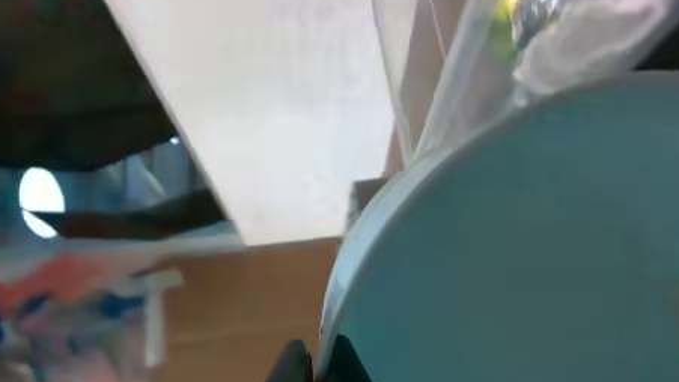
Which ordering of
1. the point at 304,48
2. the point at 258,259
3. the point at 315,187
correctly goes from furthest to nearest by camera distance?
the point at 258,259, the point at 315,187, the point at 304,48

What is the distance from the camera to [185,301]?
4.139 ft

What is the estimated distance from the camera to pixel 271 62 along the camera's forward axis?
66.4cm

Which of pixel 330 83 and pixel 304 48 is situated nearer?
pixel 304 48

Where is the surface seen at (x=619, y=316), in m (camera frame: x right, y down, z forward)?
(0.065, 0.029, 0.116)

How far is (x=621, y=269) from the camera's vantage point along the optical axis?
0.113 m

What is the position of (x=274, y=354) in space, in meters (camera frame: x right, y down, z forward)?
(-0.162, 0.406, 1.198)

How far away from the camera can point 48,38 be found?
69.1 cm

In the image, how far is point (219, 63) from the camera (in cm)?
65.4

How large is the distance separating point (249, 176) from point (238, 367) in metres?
0.542

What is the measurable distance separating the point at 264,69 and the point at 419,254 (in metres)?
0.613

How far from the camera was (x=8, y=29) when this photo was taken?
67.3 centimetres

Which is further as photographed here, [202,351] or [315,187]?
[202,351]

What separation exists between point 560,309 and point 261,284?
3.907 ft

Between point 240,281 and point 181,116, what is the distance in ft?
2.050

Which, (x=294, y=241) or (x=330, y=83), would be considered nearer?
(x=330, y=83)

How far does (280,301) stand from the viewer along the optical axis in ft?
4.065

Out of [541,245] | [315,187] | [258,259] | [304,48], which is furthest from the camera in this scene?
[258,259]

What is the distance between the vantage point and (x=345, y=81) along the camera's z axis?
72.0 centimetres

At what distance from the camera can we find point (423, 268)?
0.107 metres

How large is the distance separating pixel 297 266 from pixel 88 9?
79.6 cm

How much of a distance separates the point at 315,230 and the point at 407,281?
1109 millimetres

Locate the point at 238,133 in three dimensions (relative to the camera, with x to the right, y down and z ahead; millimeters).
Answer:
(-169, -96, 808)
